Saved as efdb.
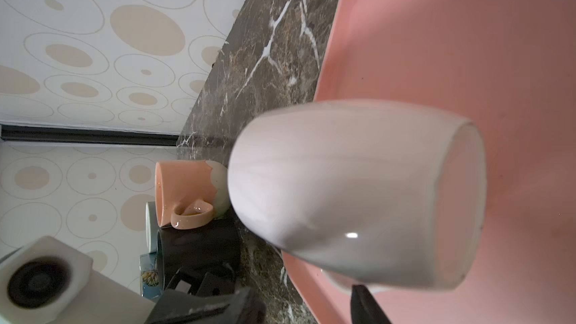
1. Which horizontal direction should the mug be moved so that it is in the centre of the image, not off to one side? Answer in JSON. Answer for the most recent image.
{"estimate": "right"}
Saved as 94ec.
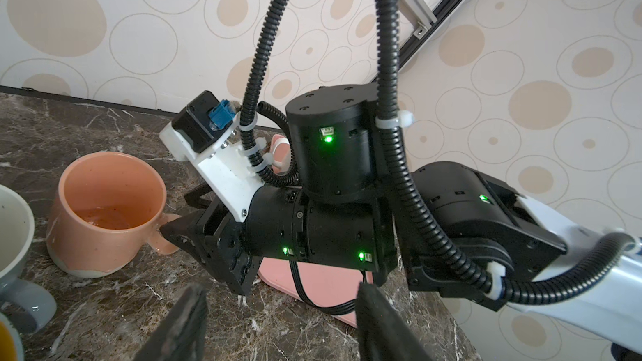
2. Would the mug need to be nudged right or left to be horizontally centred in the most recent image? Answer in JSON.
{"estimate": "right"}
